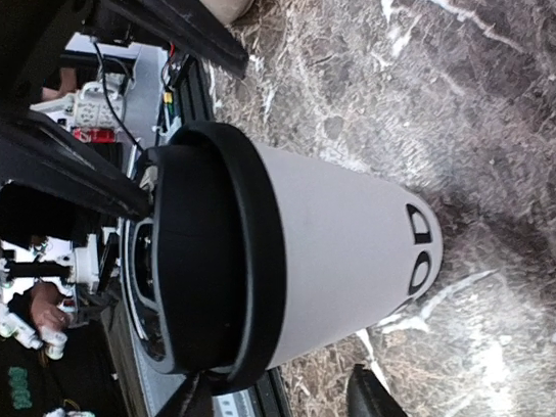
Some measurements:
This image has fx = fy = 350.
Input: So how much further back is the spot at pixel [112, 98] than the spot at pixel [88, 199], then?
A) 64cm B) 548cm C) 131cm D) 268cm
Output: A
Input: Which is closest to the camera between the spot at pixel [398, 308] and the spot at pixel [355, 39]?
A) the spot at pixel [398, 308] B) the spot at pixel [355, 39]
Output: A
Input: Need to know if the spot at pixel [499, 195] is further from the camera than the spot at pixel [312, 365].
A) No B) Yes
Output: A
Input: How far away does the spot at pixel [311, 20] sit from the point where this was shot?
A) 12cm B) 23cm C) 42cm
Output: B
